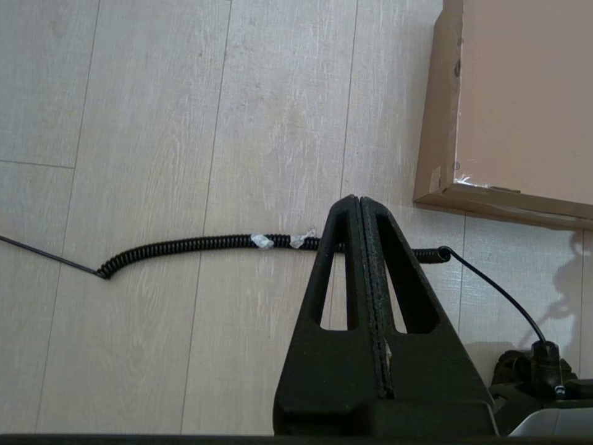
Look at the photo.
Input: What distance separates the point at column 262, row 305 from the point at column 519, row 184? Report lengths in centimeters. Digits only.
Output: 40.7
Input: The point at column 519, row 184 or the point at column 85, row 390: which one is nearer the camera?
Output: point at column 519, row 184
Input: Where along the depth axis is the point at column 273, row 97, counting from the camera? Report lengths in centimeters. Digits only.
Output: 67.2
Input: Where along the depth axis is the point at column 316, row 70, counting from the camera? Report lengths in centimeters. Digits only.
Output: 67.5
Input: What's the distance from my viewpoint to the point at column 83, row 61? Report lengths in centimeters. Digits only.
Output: 67.8
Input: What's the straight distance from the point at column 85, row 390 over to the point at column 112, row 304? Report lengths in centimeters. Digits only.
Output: 13.5
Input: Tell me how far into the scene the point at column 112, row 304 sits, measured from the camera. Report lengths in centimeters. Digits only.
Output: 64.1
